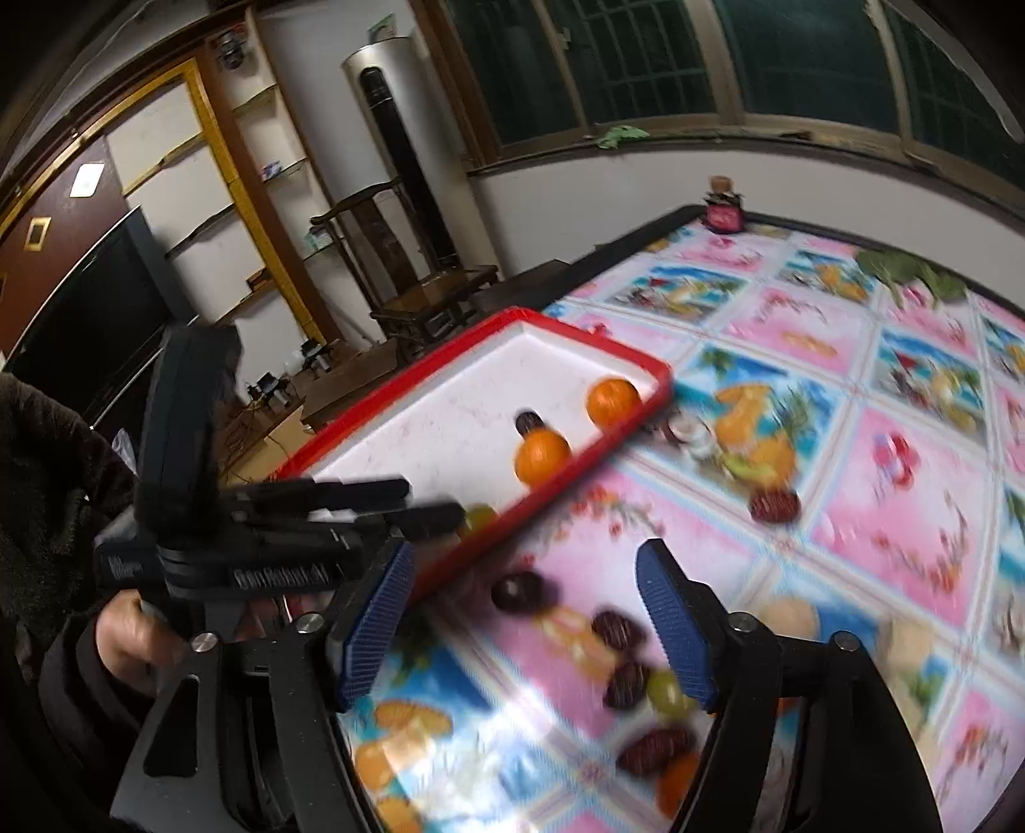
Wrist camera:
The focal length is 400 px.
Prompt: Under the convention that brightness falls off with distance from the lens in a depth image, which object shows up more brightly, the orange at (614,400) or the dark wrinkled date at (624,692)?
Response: The dark wrinkled date

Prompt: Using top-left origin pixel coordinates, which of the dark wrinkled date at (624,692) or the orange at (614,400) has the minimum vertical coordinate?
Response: The orange

